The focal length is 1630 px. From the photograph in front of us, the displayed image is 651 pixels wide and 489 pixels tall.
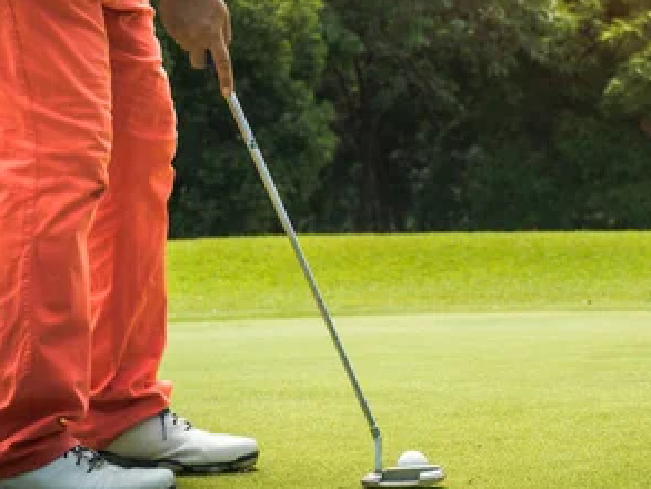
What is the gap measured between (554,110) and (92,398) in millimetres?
24829

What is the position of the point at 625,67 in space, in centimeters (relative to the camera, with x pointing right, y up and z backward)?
(480, 282, -2573)

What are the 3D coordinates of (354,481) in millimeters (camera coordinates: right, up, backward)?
(56, -448, -3117)

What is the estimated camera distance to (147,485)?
3.01m

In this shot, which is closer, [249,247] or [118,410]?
[118,410]

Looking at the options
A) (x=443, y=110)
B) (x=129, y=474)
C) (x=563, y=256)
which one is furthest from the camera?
(x=443, y=110)

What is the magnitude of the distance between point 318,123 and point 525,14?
13.2ft

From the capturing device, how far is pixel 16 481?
306 centimetres

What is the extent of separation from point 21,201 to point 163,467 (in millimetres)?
631

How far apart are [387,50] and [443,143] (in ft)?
13.4

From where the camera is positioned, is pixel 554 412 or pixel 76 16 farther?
pixel 554 412

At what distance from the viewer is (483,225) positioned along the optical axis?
91.7 feet

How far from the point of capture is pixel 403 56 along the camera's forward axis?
26098mm

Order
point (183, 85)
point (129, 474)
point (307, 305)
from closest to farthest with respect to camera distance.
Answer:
point (129, 474) → point (307, 305) → point (183, 85)

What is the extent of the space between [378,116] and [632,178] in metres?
5.02

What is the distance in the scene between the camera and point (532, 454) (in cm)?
332

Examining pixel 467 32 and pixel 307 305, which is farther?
pixel 467 32

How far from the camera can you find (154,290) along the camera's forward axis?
3643mm

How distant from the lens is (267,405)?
438cm

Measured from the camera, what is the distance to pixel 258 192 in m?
23.6

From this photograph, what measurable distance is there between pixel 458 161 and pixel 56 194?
2597cm

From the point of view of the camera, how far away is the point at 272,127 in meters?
23.4

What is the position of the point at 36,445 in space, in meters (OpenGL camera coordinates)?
(-0.54, -0.38, -3.14)
